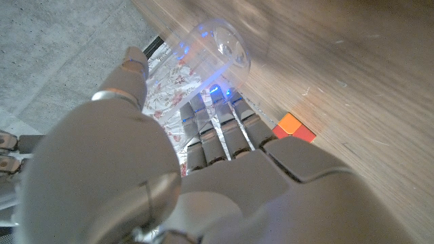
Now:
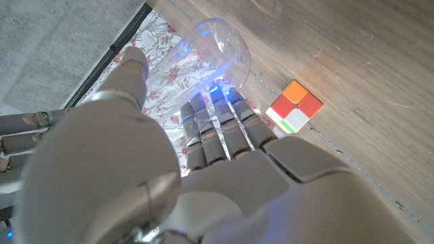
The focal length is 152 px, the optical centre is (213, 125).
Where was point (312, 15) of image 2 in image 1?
[298, 64]
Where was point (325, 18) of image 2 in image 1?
[308, 67]
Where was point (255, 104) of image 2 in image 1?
hidden
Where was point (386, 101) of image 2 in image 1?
[367, 138]
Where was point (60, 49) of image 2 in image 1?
[78, 72]
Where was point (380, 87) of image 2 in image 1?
[360, 126]
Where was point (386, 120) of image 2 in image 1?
[371, 155]
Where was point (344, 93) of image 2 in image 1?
[332, 127]
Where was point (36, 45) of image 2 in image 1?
[58, 68]
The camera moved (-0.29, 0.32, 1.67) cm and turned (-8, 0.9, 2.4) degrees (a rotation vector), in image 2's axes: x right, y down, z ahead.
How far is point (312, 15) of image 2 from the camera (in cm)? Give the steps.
In image 1: (298, 64)
Lens distortion: small, but non-square pixels can throw off triangulation
Depth ≈ 12.0 cm
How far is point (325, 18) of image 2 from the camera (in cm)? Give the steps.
In image 1: (308, 67)
Lens distortion: small, but non-square pixels can throw off triangulation
Depth ≈ 11.4 cm
